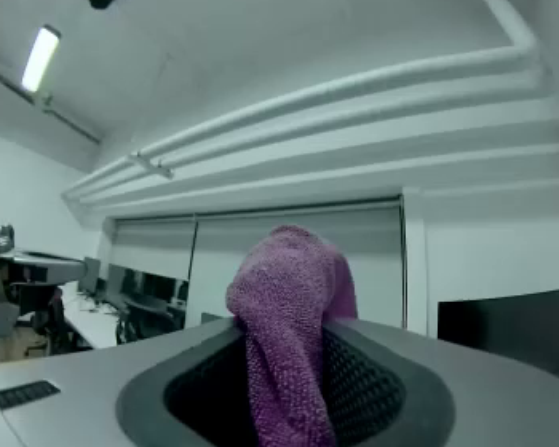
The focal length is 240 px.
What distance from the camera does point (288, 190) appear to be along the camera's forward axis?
1530 millimetres

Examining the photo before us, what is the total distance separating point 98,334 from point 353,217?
1.848m

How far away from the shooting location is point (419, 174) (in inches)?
45.12

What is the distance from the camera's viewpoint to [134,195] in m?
2.449

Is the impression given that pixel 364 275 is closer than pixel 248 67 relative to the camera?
Yes

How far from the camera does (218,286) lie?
1.896 m

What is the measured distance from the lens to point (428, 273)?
105.3 cm

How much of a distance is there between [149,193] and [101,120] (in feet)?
6.581

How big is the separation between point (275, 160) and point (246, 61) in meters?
1.313

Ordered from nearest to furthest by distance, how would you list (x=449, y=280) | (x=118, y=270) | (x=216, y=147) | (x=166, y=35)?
1. (x=449, y=280)
2. (x=216, y=147)
3. (x=166, y=35)
4. (x=118, y=270)

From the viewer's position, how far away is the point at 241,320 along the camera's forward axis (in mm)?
99

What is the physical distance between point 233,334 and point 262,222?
1.754 meters

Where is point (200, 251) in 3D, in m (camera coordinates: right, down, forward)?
(-0.691, 0.252, 2.089)

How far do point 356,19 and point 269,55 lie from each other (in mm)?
840

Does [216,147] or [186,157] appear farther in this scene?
[186,157]

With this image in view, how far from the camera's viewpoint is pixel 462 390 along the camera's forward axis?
5.1cm

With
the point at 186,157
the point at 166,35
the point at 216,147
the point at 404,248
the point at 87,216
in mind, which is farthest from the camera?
the point at 87,216

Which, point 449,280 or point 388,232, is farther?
point 388,232

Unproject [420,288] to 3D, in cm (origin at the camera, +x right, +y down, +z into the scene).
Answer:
(65.7, 31.9, 103.5)

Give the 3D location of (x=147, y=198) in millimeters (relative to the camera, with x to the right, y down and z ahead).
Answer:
(-1405, -237, 2407)

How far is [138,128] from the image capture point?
9.207 feet

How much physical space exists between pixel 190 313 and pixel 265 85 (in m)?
2.018

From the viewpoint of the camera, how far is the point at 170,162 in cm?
167.8
